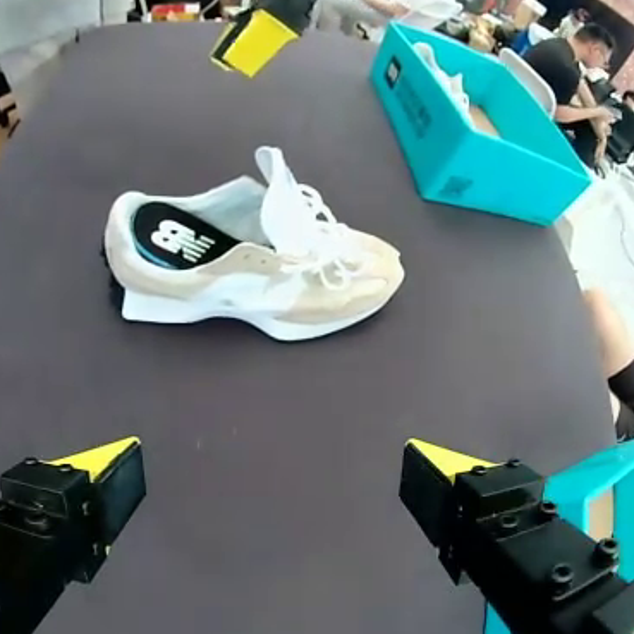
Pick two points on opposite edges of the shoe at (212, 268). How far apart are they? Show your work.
True span ≈ 22.0 cm
Edge pixels: (121, 299), (344, 224)
Span in pixels = √((344 − 121)² + (299 − 224)²) = 235 px
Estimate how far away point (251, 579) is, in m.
0.26
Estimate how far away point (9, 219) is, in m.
0.36
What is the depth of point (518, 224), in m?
0.50
